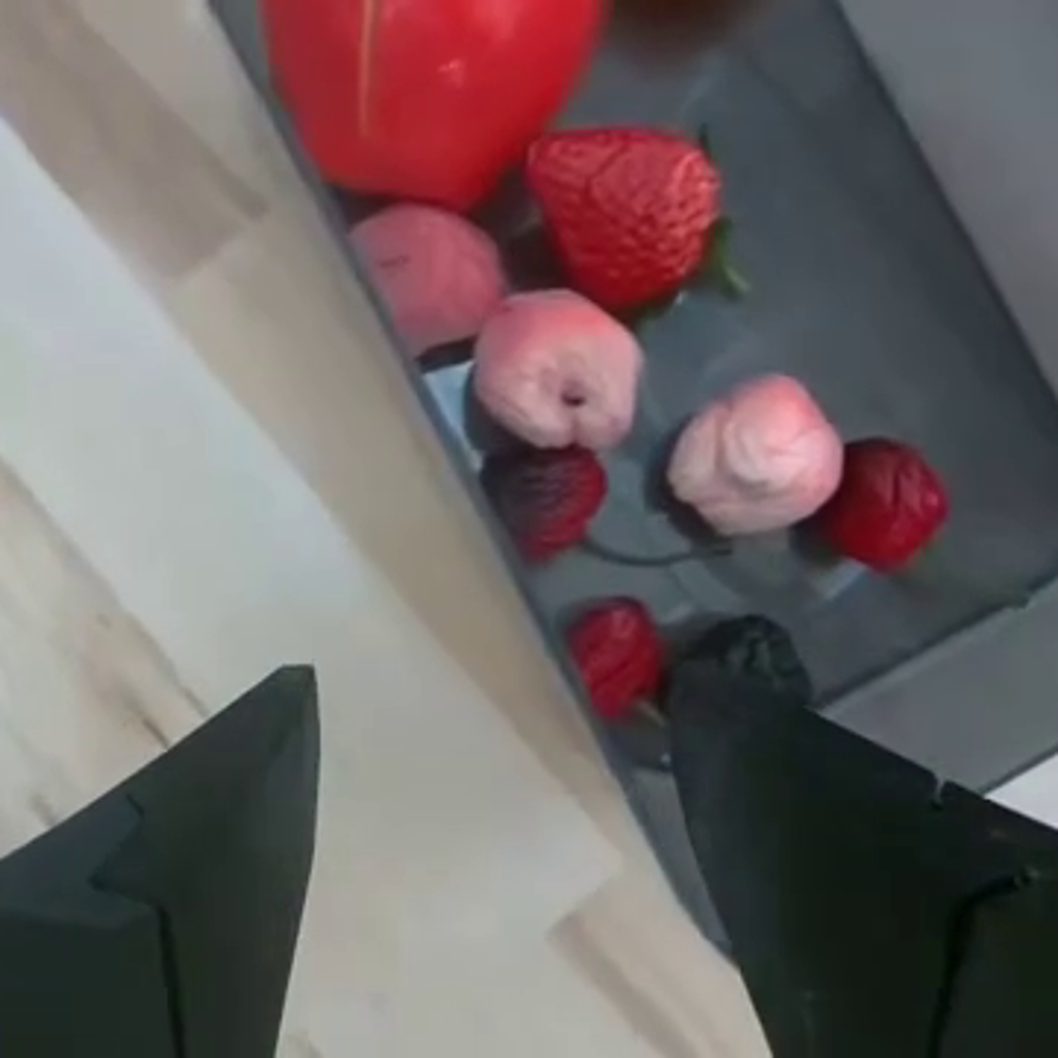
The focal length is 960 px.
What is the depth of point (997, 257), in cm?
20.2
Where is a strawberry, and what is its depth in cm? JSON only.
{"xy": [627, 180], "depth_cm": 16.6}
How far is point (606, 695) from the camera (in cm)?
18.0
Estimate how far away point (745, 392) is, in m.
0.178
